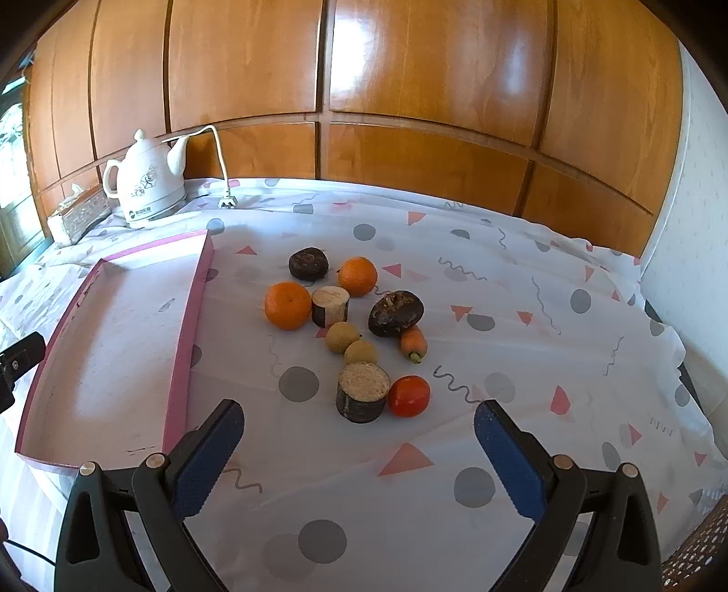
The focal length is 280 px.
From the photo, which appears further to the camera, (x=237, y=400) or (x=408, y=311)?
(x=408, y=311)

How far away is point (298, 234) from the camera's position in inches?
14.73

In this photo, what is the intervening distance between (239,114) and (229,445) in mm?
570

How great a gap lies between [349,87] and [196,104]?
329 millimetres

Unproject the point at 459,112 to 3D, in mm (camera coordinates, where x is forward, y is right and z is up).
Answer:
(380, 160, 311)

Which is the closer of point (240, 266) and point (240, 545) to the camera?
point (240, 545)

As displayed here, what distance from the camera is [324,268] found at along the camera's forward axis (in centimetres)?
29.5

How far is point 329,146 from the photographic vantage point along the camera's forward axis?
0.458 m

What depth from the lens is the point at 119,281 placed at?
0.267 metres

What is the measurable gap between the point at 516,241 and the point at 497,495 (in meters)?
0.343

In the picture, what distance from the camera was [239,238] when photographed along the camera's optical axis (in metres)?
0.352

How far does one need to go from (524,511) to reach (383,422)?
0.426ft

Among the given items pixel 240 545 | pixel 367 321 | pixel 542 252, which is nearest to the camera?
pixel 240 545

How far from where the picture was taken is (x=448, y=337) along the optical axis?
249mm

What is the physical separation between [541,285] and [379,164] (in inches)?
13.11

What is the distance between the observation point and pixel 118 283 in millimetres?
263

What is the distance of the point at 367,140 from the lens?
17.37 inches

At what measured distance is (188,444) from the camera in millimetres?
67

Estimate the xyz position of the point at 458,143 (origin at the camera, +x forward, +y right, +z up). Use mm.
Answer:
(414, 163, 265)

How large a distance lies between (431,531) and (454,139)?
0.514 metres

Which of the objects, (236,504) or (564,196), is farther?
(564,196)

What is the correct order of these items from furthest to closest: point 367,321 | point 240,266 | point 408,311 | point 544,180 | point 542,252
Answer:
point 544,180
point 542,252
point 240,266
point 367,321
point 408,311

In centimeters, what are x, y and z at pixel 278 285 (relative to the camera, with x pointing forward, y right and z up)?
(23.2, -7.2, 0.9)
